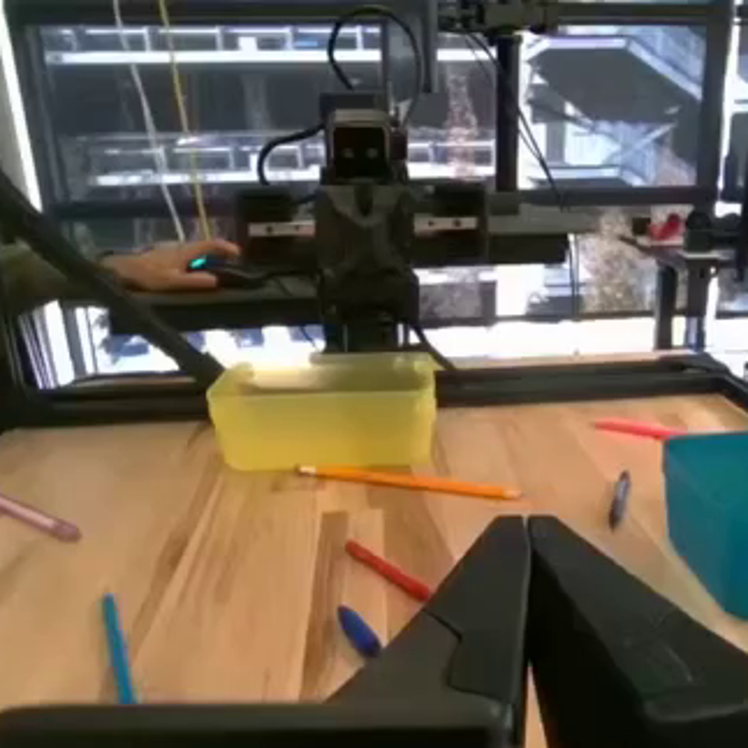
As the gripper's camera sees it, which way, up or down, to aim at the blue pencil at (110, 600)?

down

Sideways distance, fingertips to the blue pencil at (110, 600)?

left: 21.3 cm

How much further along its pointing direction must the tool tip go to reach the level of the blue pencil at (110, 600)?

roughly 26.7 cm

